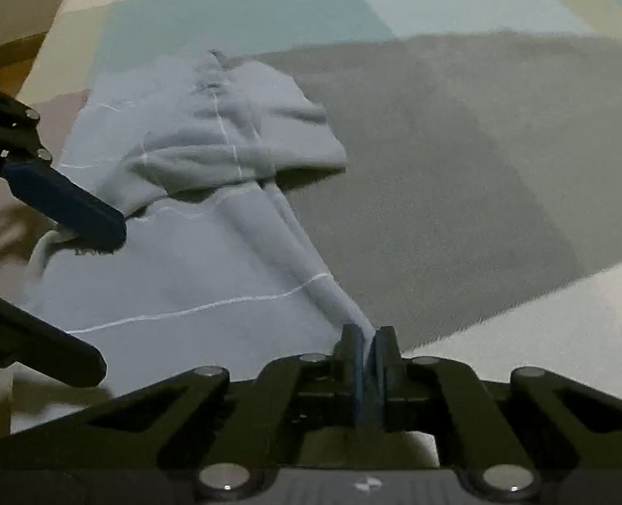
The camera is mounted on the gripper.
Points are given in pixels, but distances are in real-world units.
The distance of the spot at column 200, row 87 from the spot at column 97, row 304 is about 14.5 centimeters.
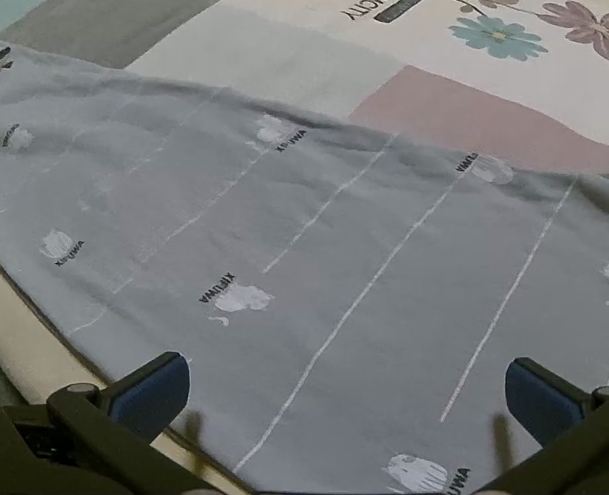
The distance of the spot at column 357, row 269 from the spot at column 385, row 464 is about 8.2 centimeters.
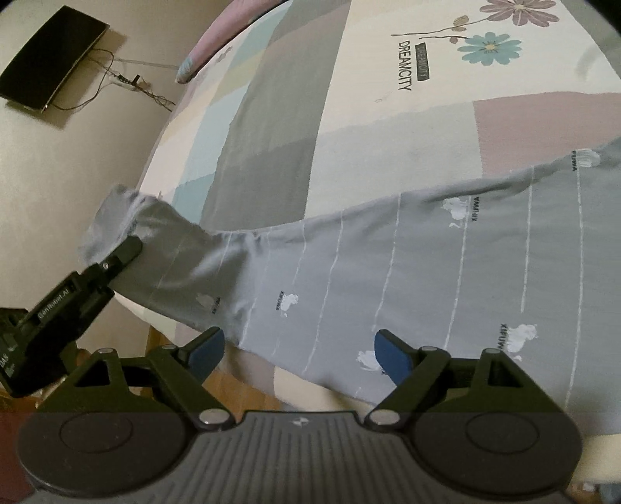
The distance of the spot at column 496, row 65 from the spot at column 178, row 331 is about 53.7 centimeters.
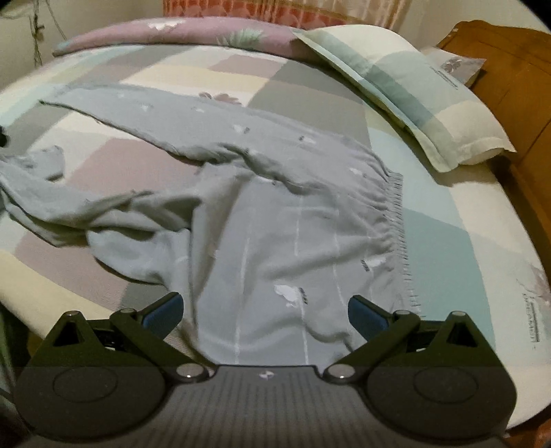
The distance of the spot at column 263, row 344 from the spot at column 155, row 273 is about 10.9 centimeters.
